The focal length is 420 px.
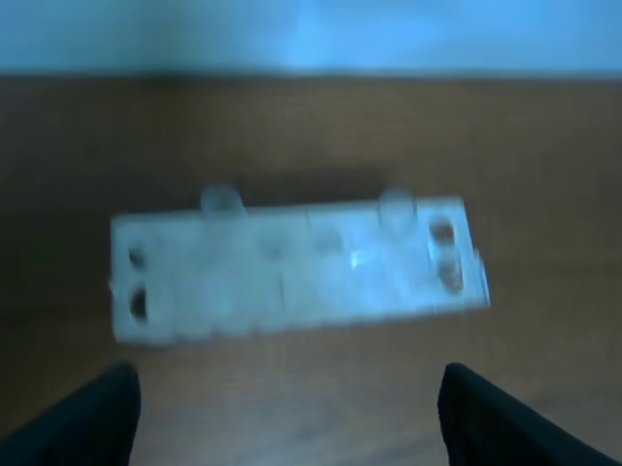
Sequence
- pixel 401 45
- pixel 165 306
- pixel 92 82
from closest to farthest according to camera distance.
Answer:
1. pixel 165 306
2. pixel 92 82
3. pixel 401 45

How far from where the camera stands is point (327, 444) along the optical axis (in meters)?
0.269

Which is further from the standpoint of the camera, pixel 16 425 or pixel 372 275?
pixel 16 425

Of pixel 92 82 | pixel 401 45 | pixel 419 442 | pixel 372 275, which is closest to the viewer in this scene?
pixel 372 275

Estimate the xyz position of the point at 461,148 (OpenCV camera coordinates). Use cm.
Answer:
(12.4, -7.0, 35.4)

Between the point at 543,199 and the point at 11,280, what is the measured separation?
0.400m

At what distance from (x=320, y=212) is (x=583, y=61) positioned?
32.0 cm

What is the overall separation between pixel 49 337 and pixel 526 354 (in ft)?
1.075

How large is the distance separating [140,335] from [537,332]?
282 millimetres

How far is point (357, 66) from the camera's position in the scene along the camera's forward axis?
34.4 centimetres

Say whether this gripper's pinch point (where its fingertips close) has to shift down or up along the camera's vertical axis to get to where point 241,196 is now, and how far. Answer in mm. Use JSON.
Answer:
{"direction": "up", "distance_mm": 63}

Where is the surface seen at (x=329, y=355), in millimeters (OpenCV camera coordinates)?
(12, 83, 286)

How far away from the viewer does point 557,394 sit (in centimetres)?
31.1

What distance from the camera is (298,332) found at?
0.286 meters

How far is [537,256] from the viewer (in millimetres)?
339

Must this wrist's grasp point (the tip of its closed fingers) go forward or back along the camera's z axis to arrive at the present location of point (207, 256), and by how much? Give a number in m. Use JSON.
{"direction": "forward", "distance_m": 0.100}

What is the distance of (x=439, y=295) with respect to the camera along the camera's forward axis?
0.218 metres

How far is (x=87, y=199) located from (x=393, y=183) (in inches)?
8.83

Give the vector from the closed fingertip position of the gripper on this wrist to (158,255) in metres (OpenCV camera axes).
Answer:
(-0.066, -0.025, 0.096)

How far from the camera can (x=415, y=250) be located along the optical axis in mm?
220

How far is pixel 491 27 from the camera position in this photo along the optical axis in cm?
32.3

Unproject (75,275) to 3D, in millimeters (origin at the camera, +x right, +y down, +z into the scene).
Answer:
(-154, 28, 265)

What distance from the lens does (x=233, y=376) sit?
0.883ft

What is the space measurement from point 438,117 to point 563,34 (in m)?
0.111

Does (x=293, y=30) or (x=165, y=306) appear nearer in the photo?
(x=165, y=306)

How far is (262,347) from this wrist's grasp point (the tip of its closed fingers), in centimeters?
18.8

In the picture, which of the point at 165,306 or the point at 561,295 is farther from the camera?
the point at 561,295
